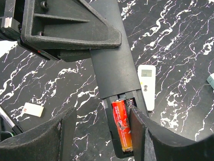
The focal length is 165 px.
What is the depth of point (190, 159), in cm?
4.5
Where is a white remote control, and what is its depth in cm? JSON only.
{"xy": [146, 86], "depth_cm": 44.0}
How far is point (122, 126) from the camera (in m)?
0.135
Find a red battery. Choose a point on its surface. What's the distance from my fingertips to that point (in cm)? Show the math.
Where the fingertips would meet: at (102, 110), depth ~ 14.9 cm
Red battery: at (122, 125), depth ~ 13.5 cm
Ahead = object depth - fingertip depth = 13.5 - 14.9 = -1.4 cm
Right of the fingertips ~ 1.7 cm
Down from the fingertips ~ 1.1 cm
Total distance = sqrt(ahead**2 + right**2 + down**2) = sqrt((-1.4)**2 + 1.7**2 + 1.1**2) = 2.5 cm
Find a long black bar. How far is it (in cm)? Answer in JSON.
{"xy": [115, 70], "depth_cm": 14.6}
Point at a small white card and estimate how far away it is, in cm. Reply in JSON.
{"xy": [33, 109], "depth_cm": 47.8}
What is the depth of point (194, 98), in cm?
43.2
